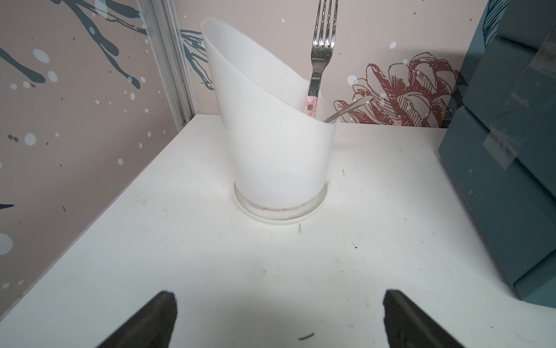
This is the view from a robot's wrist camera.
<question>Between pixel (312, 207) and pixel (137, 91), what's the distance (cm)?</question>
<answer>About 35.8 cm</answer>
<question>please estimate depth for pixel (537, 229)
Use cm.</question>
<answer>About 17.2 cm</answer>
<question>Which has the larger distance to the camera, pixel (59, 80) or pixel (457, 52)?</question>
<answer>Pixel (457, 52)</answer>
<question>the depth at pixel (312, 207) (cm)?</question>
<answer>About 26.1 cm</answer>
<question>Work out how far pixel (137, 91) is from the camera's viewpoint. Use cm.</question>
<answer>About 38.6 cm</answer>
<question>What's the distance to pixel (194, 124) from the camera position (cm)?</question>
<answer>About 43.9 cm</answer>
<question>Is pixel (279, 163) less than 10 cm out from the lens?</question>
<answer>No</answer>
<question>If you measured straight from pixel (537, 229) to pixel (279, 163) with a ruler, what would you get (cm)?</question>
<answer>About 21.2 cm</answer>
